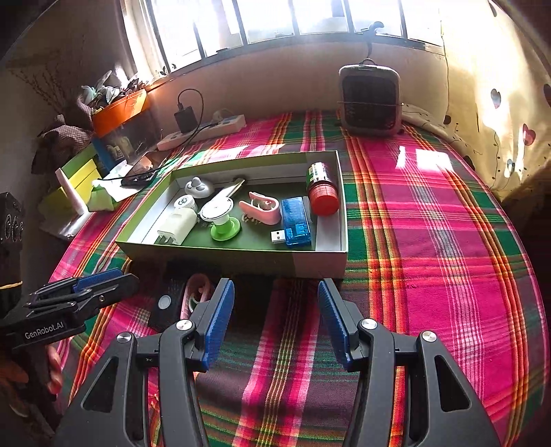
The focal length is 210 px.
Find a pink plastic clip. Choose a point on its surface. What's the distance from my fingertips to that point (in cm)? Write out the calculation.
Where the fingertips would meet: at (275, 289), depth: about 12.9 cm
Pink plastic clip: at (262, 208), depth: about 22.2 cm
Forward = object depth - fingertip depth = 22.2 - 12.9 = 9.3 cm
Right of the fingertips: about -1.3 cm
Down from the fingertips: about -6.0 cm
Straight-line distance = sqrt(forward^2 + right^2 + down^2) = sqrt(9.3^2 + (-1.3)^2 + (-6.0)^2) = 11.1 cm
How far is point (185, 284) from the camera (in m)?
0.161
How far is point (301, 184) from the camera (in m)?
0.253
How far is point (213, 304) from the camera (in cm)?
9.2
